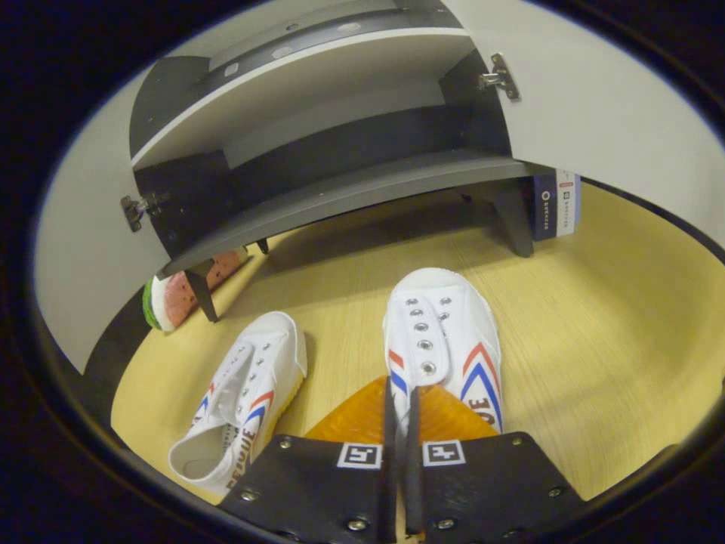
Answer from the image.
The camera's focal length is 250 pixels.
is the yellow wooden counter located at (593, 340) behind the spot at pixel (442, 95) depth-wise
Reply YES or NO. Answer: NO
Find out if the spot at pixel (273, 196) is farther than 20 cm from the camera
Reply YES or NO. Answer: YES
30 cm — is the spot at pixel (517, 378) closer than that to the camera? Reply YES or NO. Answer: YES
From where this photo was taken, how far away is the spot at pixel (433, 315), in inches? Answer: 6 in
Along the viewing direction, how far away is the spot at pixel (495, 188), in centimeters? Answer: 21 cm
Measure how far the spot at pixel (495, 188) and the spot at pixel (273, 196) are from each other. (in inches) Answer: 16 in
